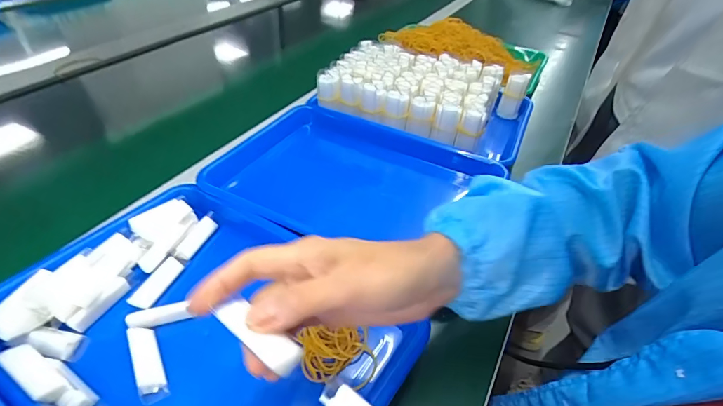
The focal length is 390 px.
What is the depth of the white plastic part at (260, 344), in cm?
22.8
